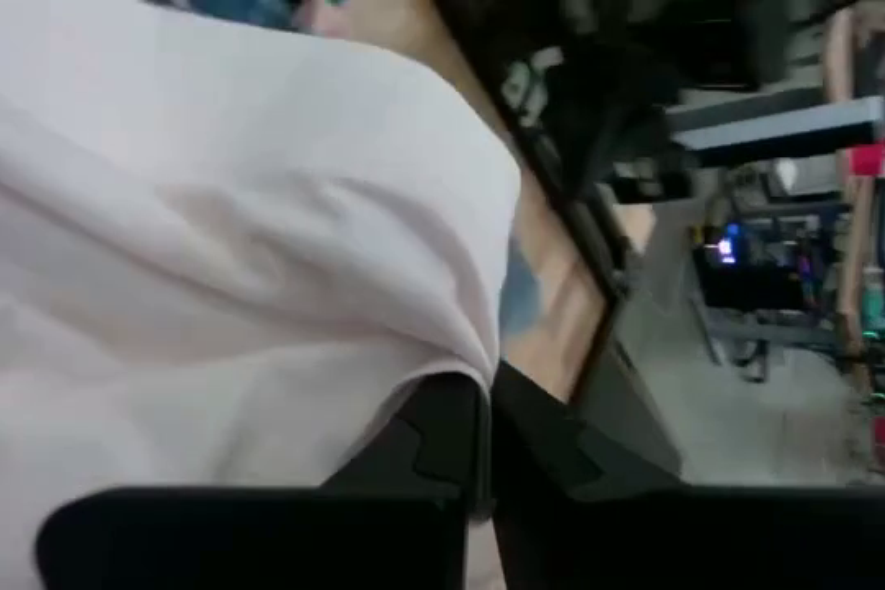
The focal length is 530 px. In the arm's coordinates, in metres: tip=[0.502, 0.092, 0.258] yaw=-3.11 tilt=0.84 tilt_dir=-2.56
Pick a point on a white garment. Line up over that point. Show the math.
White garment: pixel (441, 361)
Spot straight below the gripper: (109, 341)
Offset right in the image ≈ -0.012 m, ignoring height (the point only appears right of the landing spot because of the viewpoint)
Offset up in the image ≈ 0.005 m, ignoring height (the point only appears below the landing spot because of the viewpoint)
Image right, in the arm's axes = (cos(yaw), sin(yaw)) = (cos(-3.11), sin(-3.11)) = (-1.000, -0.032)
Image up, in the arm's axes = (-sin(yaw), cos(yaw)) = (0.032, -1.000)
Move = offset right · image right + offset up · image up = -0.012 · (-1.000, -0.032) + 0.005 · (0.032, -1.000) = (0.012, -0.005) m
Goal = tip + move = (0.502, 0.092) + (0.012, -0.005) = (0.514, 0.087) m
Distance to move = √(0.012² + (-0.005)²) = 0.013 m
Already lined up (within 0.02 m)? 0.013 < 0.02, so yes
